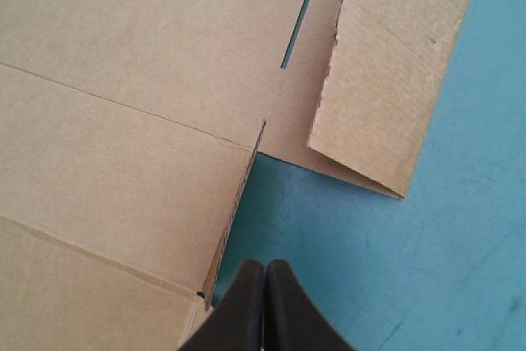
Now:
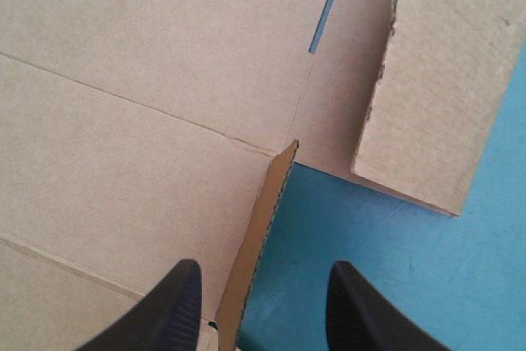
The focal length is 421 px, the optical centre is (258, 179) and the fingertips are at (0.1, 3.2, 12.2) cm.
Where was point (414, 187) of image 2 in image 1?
[360, 164]
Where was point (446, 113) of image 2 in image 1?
[385, 108]
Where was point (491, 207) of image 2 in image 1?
[431, 191]
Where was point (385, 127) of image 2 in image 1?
[333, 113]
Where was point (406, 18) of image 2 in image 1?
[346, 32]
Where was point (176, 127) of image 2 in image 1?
[172, 129]
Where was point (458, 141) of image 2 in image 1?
[397, 132]
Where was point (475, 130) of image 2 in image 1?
[412, 125]
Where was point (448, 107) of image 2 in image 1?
[386, 103]
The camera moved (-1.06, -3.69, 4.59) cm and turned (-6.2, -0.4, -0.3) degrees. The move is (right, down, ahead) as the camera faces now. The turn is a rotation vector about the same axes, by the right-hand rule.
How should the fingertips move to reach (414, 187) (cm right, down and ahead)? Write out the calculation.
Match in image 1: (360, 164)
Lens distortion: small
Without the rotation = (360, 164) rotated by (6.2, 0.4, 0.3) degrees = (364, 119)
Shift in y = 119 − 187 = -68 px
Pixels from centre = 119 − 179 = -60 px
Depth = (focal length × move down − pixels from centre × move ahead) ÷ shift = (421 × (-3.69) − (-60) × 4.59) ÷ (-68) = (-1553.49 − (-275.4)) ÷ (-68) = -1278.09 ÷ (-68) = 18.8 cm
Right of the camera = (x − centre x) × depth ÷ focal length = (414 − 258) × 18.8 ÷ 421 = 7.0 cm
Down from the camera = (y − centre y) × depth ÷ focal length = (187 − 179) × 18.8 ÷ 421 = 0.4 cm
Offset = (right, down, depth) − fingertips = (7.0, 0.4, 18.8) − (0.1, 3.2, 12.2) = (6.9, -2.8, 6.6) cm
Is that point where the fingertips would close? no
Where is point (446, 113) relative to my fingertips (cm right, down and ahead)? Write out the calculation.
Match in image 1: (385, 108)
Lens distortion: small
Without the rotation = (385, 108) rotated by (6.2, 0.4, 0.3) degrees = (392, 61)
Shift in x = 392 − 446 = -54 px
Pixels from centre = 392 − 258 = 134 px
Depth = (focal length × move right − pixels from centre × move ahead) ÷ shift = (421 × (-1.06) − 134 × 4.59) ÷ (-54) = (-446.26 − 615.06) ÷ (-54) = -1061.32 ÷ (-54) = 19.7 cm
Right of the camera = (x − centre x) × depth ÷ focal length = (446 − 258) × 19.7 ÷ 421 = 8.8 cm
Down from the camera = (y − centre y) × depth ÷ focal length = (113 − 179) × 19.7 ÷ 421 = -3.1 cm
Offset = (right, down, depth) − fingertips = (8.8, -3.1, 19.7) − (0.1, 3.2, 12.2) = (8.7, -6.3, 7.5) cm
Is that point where the fingertips would close? no
